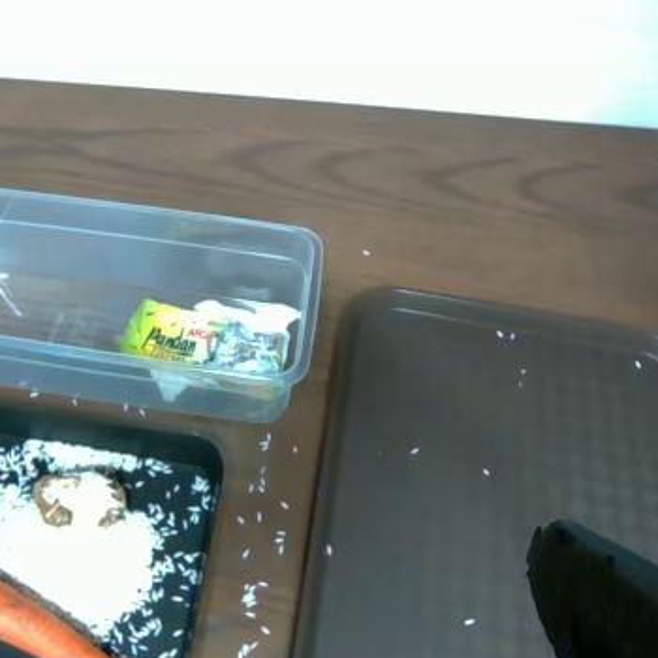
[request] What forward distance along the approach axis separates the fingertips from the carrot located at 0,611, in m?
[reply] 0.204 meters.
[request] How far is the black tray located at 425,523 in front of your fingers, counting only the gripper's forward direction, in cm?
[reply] 27.0 centimeters.
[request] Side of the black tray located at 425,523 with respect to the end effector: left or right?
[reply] Right.
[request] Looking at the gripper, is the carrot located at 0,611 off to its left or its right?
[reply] Left.
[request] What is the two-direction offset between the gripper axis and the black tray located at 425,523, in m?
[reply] Right 0.132 meters, down 0.245 meters.
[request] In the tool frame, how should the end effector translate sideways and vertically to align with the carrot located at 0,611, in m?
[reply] Left 0.158 meters, down 0.260 meters.
